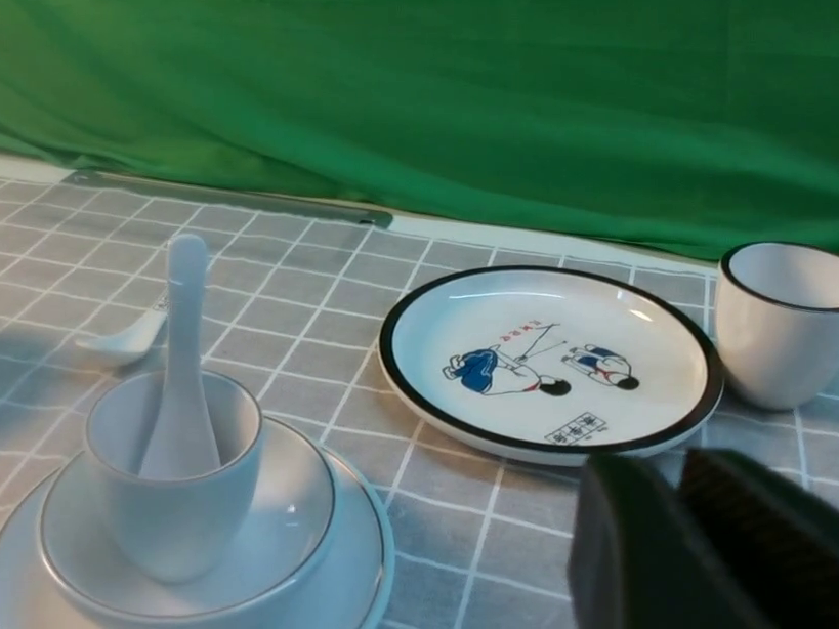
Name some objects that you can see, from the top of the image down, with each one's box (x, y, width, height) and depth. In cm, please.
white ceramic spoon: [139, 234, 81, 245], 39.5 cm
white plate with black rim: [379, 266, 344, 200], 54.3 cm
white ceramic spoon: [76, 294, 92, 73], 57.2 cm
white cup: [85, 371, 178, 212], 37.1 cm

